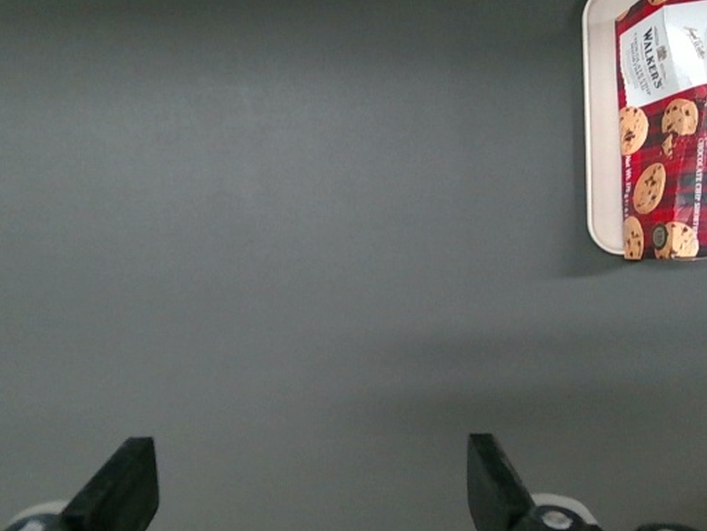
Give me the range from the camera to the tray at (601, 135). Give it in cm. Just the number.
53.9
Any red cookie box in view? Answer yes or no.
Yes.
